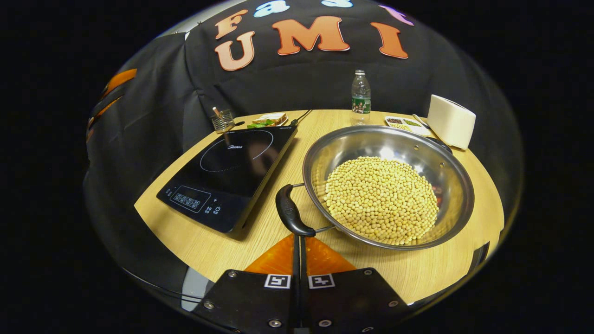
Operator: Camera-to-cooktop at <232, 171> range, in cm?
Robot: 25.4
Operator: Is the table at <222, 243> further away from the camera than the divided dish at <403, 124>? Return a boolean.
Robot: False
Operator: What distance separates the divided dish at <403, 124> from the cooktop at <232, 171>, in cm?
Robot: 52.5
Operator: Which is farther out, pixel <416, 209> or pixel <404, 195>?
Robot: pixel <404, 195>
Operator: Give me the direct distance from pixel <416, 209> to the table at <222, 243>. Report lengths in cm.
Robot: 29.8
